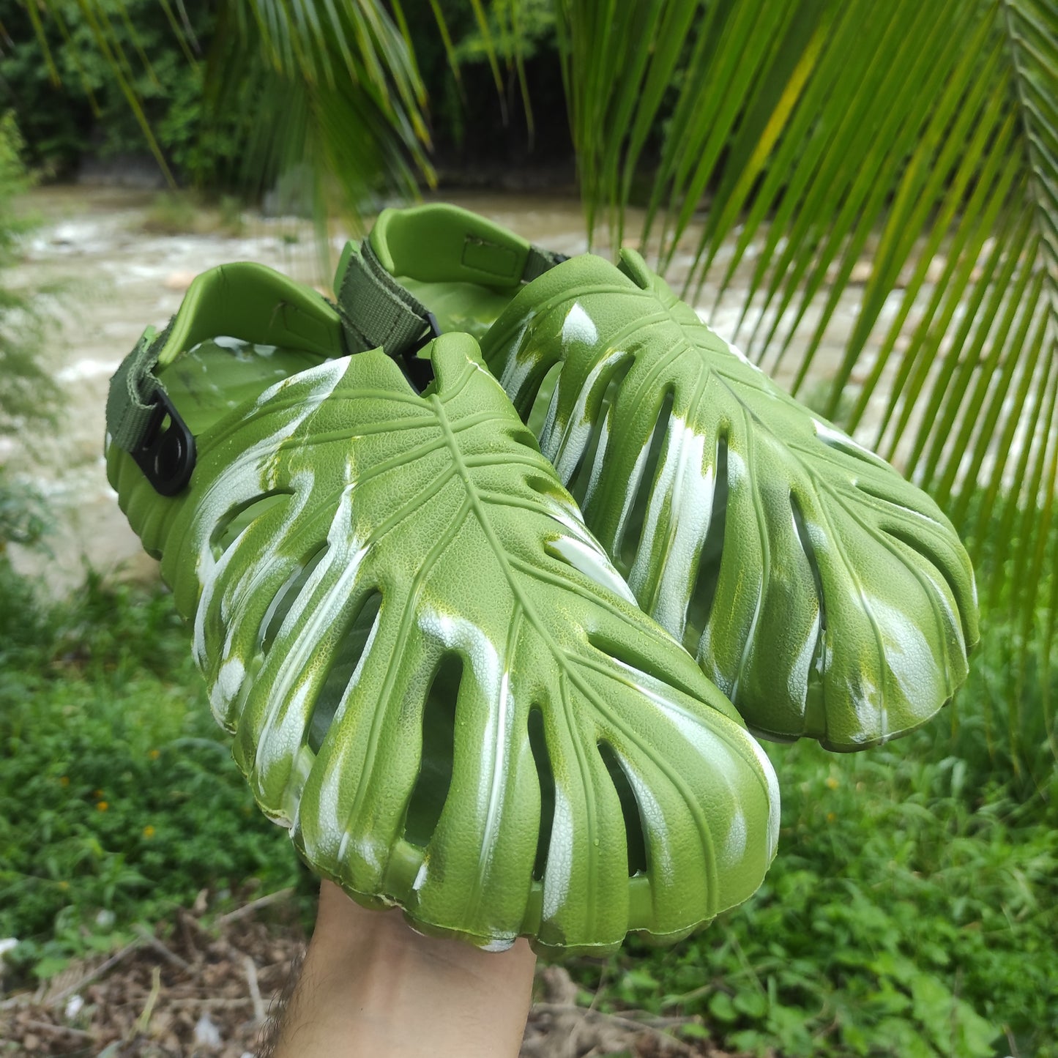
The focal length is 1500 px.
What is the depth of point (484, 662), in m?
0.39
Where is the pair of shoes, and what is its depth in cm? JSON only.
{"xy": [494, 581], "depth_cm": 40.3}
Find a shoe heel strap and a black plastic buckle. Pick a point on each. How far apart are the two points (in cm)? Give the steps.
Shoe heel strap: at (194, 323), depth ≈ 52.4 cm
Black plastic buckle: at (166, 449), depth ≈ 48.2 cm
Offset across the image ≈ 4.6 cm
Depth offset = 52.4 - 48.2 = 4.2 cm
Straight-line distance = √(offset across the image² + depth offset²) = √(4.6² + 4.2²) = 6.2 cm
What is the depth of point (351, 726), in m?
0.39
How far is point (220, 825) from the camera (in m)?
0.76
